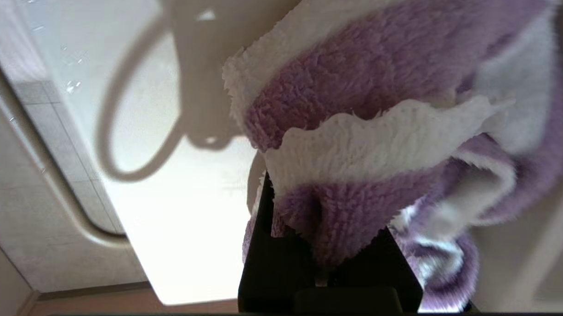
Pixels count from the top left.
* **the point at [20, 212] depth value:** 114 cm
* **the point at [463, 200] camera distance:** 13 cm
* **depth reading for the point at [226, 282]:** 23 cm
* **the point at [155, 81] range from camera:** 15 cm
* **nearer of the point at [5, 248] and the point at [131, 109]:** the point at [131, 109]
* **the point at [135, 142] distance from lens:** 17 cm
